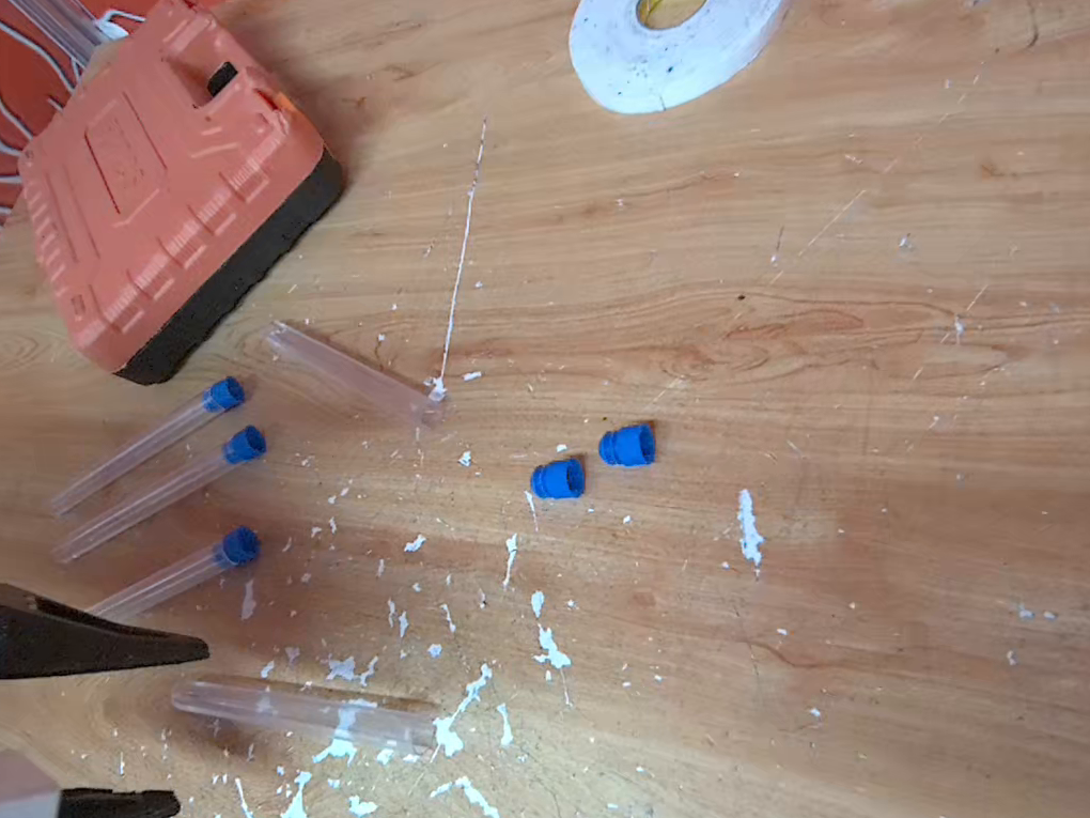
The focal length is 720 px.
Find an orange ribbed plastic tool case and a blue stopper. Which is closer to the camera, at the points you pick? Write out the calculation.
Orange ribbed plastic tool case: at (185, 174), depth ≈ 44.6 cm
Blue stopper: at (626, 447), depth ≈ 29.7 cm
Depths: 29.7 < 44.6
Closer: blue stopper
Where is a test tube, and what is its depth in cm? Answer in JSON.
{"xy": [220, 398], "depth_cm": 42.3}
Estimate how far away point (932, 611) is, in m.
0.239
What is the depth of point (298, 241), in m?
0.469
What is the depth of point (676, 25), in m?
0.393
